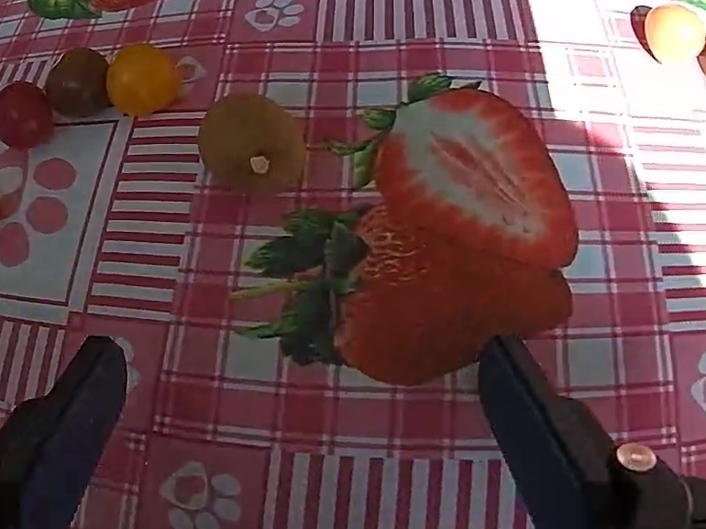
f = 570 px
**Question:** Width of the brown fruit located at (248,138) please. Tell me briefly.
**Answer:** For the brown fruit located at (248,138), the width is 0.026 metres.

